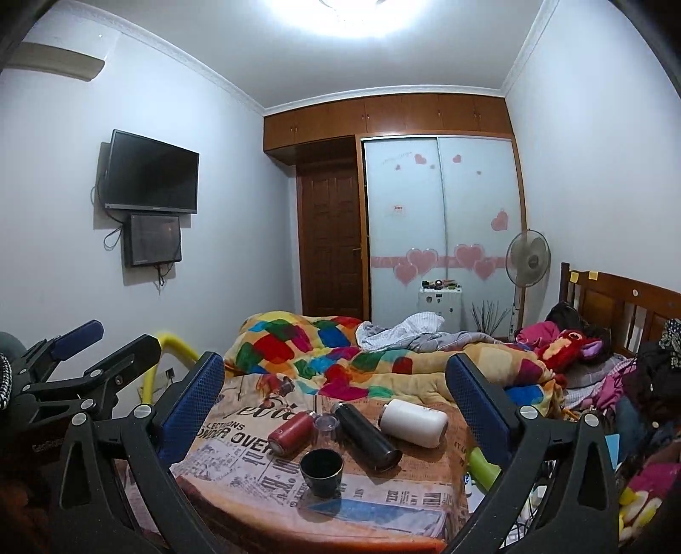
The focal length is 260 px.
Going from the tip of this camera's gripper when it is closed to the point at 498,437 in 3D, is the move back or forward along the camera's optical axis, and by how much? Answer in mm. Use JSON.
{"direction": "back", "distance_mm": 61}

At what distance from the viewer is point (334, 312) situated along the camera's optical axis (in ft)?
10.553

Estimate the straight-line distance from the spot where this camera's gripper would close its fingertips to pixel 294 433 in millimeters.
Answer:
457

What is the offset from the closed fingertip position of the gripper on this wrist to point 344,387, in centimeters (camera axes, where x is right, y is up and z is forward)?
(4.2, -33.8, 75.5)

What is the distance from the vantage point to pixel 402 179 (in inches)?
87.48

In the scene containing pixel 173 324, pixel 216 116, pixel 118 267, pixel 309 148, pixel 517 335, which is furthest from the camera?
pixel 309 148

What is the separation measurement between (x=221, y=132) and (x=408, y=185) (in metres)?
1.722

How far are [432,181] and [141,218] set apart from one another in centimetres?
226.8

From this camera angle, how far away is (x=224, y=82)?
1667 millimetres

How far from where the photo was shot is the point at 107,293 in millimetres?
997

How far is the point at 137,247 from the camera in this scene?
1134 mm

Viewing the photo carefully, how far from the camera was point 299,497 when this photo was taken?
35.7 centimetres

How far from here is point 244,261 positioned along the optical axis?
2.293 meters

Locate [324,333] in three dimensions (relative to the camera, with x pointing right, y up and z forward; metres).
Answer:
(-0.036, -0.259, 1.311)

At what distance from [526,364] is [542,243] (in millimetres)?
1306

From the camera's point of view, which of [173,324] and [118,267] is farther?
[173,324]

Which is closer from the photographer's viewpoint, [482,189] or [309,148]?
[482,189]

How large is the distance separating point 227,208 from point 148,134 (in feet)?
3.178

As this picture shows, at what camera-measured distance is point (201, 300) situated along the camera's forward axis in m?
1.747

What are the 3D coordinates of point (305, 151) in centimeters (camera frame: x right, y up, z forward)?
(-29.5, 143.7, 265.6)

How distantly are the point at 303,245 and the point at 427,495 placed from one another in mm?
3061

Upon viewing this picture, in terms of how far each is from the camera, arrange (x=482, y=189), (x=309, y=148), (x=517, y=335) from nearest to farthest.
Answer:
(x=517, y=335)
(x=482, y=189)
(x=309, y=148)

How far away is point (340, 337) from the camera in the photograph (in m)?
1.318

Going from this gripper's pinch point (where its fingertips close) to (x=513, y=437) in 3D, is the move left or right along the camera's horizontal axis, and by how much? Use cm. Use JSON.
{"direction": "right", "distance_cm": 6.1}

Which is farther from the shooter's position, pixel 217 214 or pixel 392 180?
pixel 392 180

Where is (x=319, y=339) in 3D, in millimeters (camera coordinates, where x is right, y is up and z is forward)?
(-64, -283, 1270)

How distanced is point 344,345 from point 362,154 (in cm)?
181.7
